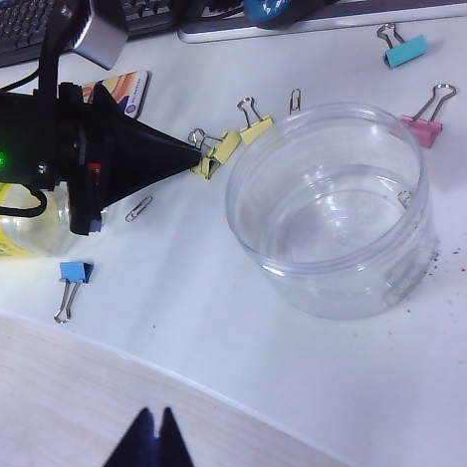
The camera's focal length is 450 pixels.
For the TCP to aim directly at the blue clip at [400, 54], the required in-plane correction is 14 centimeters to the right and 3 centimeters up.
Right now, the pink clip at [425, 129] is 25 centimeters from the gripper tips.
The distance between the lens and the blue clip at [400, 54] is 31 centimeters.
